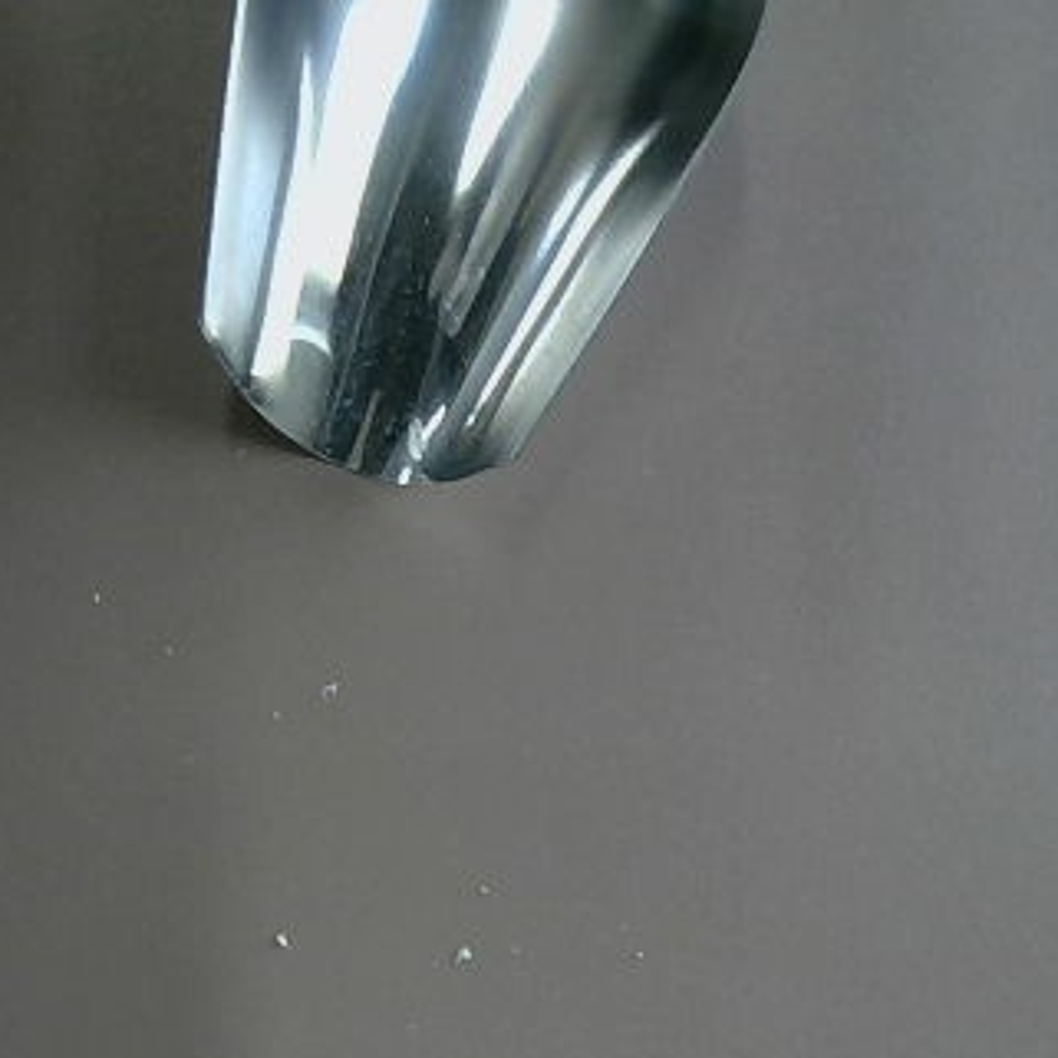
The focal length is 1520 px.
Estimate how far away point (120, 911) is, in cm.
32.7
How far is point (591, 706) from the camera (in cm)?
32.7
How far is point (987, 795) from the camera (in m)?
0.331
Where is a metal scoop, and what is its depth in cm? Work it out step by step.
Position in the image: (466, 196)
Endpoints: (211, 180), (664, 223)
Span in the image = √((664 − 211)² + (223 − 180)²) = 455 px
Physical span ≈ 8.7 cm
Distance from the camera = focal length × physical span ÷ span in the image = 1520 × 8.7 ÷ 455 = 29.1 cm
